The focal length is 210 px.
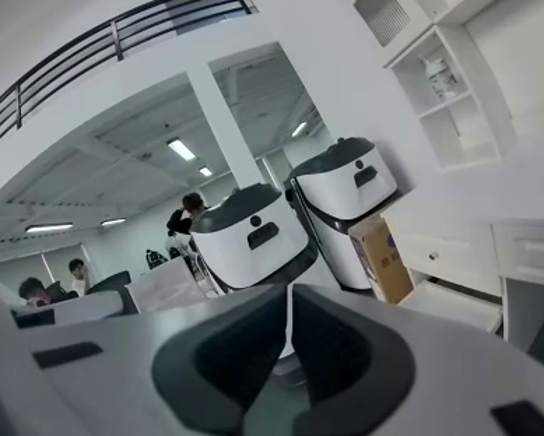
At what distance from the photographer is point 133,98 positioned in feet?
5.396

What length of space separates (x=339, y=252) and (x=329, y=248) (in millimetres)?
83

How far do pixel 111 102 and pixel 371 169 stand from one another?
7.626 ft

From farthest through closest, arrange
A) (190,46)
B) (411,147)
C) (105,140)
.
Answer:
1. (105,140)
2. (190,46)
3. (411,147)

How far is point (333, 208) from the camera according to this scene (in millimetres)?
1143

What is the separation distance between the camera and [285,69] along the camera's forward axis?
9.168 ft

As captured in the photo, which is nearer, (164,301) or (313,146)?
(164,301)

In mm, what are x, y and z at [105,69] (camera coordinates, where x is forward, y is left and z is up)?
(1499, 1732, 1401)

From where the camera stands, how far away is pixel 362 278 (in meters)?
1.170

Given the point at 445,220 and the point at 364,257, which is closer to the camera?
the point at 445,220

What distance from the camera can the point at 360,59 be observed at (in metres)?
0.997

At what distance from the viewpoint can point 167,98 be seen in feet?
7.478

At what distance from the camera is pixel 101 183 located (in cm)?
348.6

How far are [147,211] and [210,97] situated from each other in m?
5.083

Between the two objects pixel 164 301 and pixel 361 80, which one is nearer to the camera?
pixel 361 80

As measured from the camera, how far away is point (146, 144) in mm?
3052

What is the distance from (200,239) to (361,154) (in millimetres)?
992

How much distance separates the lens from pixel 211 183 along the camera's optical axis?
5.738 meters

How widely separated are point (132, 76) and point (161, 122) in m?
1.244

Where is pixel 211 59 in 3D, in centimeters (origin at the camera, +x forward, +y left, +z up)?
(165.0, 61.8, 150.3)

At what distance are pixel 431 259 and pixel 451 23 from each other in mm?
812

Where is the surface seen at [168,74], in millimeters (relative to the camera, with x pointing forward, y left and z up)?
(1612, 1020, 1312)

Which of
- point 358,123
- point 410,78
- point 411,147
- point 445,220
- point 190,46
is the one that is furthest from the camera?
point 190,46
